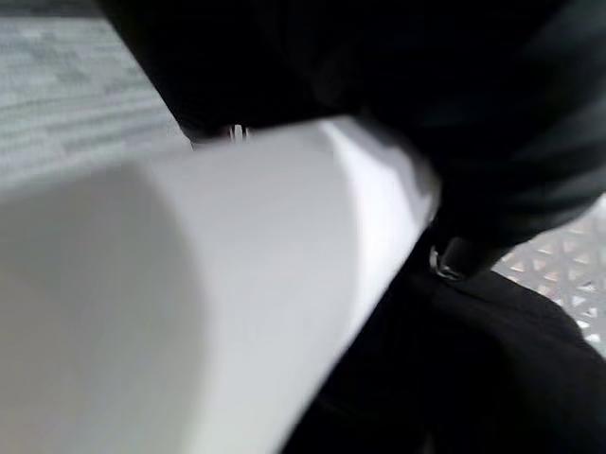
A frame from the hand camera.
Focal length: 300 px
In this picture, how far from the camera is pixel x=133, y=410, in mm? Maybe 49 mm.
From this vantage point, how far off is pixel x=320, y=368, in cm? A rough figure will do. Roughly 7 cm from the viewpoint.
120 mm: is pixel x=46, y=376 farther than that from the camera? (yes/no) no
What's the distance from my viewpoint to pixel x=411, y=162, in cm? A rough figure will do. Depth: 6 cm.
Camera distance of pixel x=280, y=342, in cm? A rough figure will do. I'd say 6 cm.
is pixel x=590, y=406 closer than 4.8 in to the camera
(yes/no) yes
